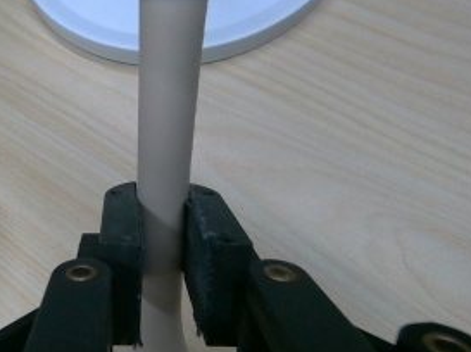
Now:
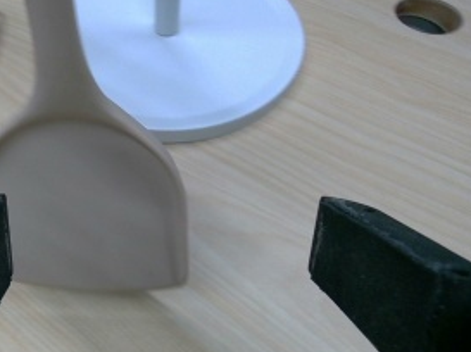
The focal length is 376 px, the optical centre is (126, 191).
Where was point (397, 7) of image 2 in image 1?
out of view
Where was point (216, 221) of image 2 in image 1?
[241, 157]
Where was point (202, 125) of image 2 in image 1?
[223, 40]
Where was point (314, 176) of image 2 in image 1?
[362, 95]
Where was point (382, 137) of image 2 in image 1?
[453, 36]
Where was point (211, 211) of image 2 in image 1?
[235, 145]
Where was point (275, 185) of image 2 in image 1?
[312, 109]
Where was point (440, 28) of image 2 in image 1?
out of view
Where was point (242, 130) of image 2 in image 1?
[272, 42]
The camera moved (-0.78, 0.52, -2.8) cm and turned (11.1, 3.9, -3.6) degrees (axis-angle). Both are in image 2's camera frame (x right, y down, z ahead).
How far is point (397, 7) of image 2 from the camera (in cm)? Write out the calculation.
Same point in image 1: out of view, so can't triangulate
Depth by eye ≈ 31.5 cm
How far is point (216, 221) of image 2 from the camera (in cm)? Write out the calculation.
Same point in image 1: (241, 157)
Lens distortion: small
With the camera's turn undone = (241, 157) rotated by (-11.1, -3.9, 3.6) degrees = (213, 236)
Shift in y = 236 - 221 = 15 px
Pixels from centre = 236 - 191 = 45 px
Depth = (focal length × move down - pixels from centre × move ahead) / shift = (376 × 0.52 - 45 × (-2.8)) / 15 = (195.52 - (-126)) / 15 = 321.52 / 15 = 21.4 cm
